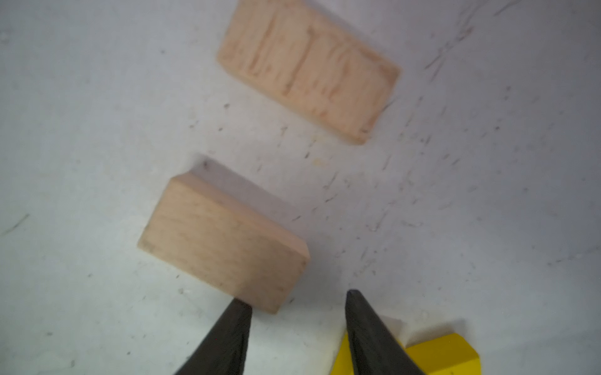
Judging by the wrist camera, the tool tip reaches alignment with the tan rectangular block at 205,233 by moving up.
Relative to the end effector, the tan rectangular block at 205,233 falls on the left.
